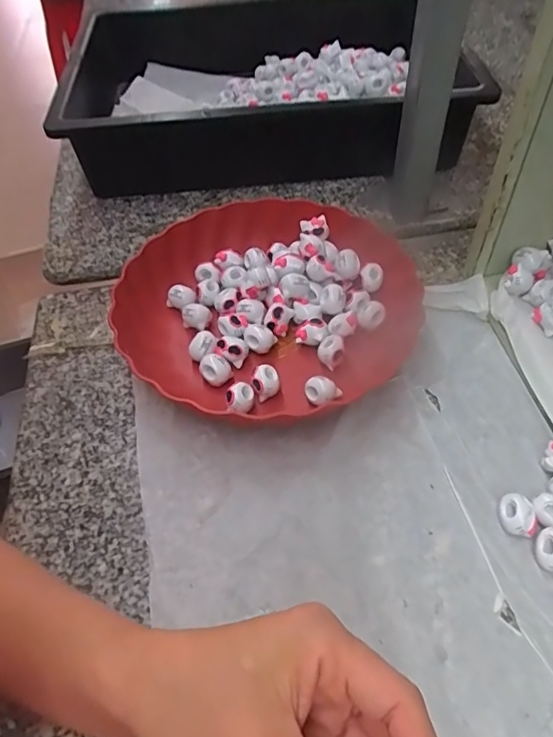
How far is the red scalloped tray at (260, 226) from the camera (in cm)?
44.5
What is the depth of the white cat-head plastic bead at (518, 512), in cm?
33.5
